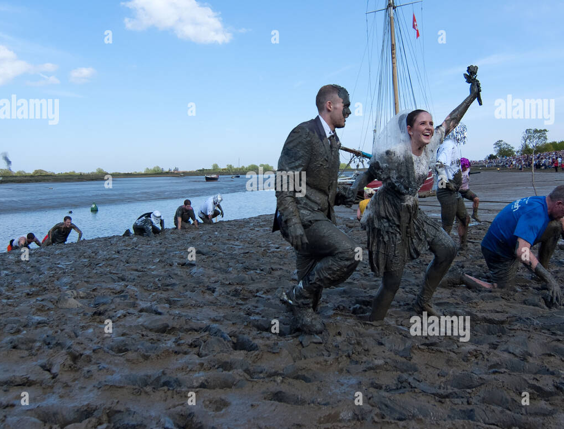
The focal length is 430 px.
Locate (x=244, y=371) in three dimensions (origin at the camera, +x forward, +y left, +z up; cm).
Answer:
(327, 28, -118)

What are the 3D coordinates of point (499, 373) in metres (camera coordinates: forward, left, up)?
(3.13, -1.56, -1.13)

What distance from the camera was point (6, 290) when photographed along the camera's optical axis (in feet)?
22.1

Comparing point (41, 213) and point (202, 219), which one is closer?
point (202, 219)

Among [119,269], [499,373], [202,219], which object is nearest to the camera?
[499,373]

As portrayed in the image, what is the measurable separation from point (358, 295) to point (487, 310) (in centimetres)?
145

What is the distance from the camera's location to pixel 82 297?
578 cm

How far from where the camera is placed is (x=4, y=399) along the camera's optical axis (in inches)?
116

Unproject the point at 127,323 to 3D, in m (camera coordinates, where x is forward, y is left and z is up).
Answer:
(4.55, 1.63, -1.15)

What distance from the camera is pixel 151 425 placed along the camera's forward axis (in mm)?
2569

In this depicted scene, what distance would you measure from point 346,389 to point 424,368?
0.70m

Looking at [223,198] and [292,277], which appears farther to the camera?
[223,198]

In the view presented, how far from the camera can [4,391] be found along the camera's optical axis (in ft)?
10.0

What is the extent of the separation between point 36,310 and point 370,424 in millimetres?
4345

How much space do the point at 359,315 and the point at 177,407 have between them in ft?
7.65

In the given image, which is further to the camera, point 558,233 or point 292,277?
point 292,277

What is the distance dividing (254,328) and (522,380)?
232 cm

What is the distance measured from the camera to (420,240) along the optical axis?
13.8 feet

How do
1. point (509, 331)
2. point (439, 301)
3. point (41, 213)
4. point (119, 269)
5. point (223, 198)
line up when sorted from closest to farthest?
point (509, 331) → point (439, 301) → point (119, 269) → point (41, 213) → point (223, 198)

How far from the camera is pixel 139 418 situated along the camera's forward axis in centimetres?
264

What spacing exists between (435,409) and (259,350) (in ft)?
4.85

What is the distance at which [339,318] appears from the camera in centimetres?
444

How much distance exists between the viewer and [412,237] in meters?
4.19
